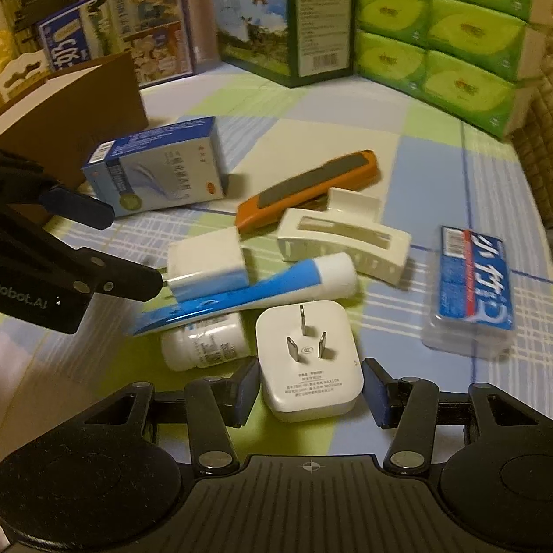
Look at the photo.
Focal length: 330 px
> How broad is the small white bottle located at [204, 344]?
1.0 in.
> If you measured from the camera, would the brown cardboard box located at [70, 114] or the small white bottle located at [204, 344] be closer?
The small white bottle.
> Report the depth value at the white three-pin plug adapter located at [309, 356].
5.4 in.
